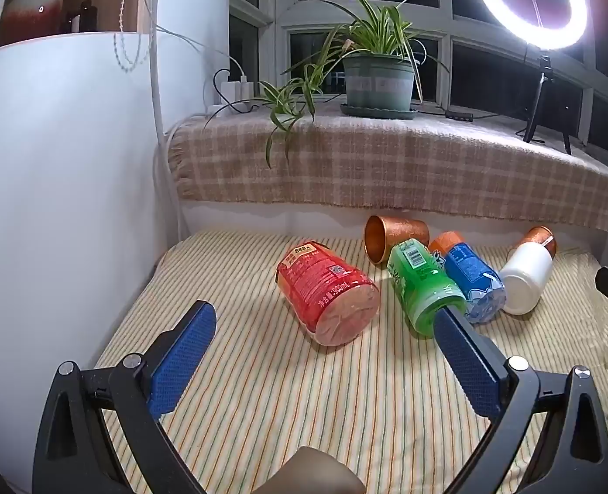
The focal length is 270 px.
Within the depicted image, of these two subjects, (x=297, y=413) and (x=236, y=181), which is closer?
(x=297, y=413)

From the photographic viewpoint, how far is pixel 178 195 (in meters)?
0.47

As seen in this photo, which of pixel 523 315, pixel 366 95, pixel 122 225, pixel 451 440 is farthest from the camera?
pixel 366 95

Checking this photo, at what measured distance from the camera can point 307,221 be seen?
1.521 ft

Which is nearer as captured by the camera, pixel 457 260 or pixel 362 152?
pixel 457 260

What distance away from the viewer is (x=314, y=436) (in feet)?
0.64

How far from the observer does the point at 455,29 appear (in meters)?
0.70

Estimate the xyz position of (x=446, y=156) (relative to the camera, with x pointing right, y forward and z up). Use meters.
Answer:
(0.213, 0.347, 0.135)

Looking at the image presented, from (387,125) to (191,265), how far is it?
377mm

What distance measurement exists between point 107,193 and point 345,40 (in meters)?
0.45

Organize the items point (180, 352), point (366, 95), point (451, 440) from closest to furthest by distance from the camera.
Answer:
point (180, 352)
point (451, 440)
point (366, 95)

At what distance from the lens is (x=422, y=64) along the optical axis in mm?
869

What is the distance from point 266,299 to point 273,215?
6.81 inches

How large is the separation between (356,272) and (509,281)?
0.21m

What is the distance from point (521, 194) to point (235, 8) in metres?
0.89

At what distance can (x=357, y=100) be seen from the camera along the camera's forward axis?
1.424 feet

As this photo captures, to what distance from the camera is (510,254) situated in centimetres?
38.9

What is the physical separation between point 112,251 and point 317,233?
35.3 cm

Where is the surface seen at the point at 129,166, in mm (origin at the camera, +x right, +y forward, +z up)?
(-293, 365, 127)

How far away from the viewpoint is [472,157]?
1.106 ft

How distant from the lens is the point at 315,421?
209mm

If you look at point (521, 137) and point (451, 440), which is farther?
point (521, 137)

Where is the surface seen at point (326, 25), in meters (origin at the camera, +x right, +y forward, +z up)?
(0.075, 0.812, 0.894)
